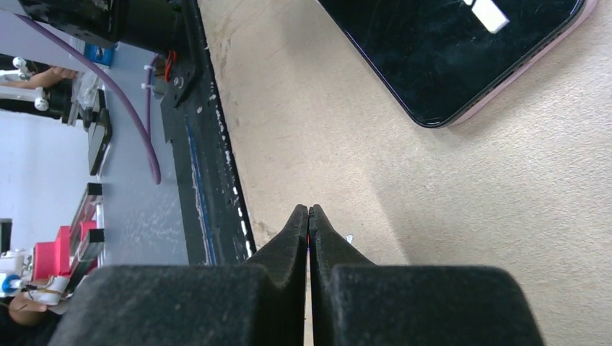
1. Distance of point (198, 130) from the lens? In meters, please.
0.343 m
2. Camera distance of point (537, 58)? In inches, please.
4.8 in
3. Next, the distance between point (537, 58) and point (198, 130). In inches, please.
12.1 in
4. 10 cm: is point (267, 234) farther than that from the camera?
yep
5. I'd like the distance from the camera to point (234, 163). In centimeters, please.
29.0 cm
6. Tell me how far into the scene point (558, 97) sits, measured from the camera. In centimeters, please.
11.7 cm
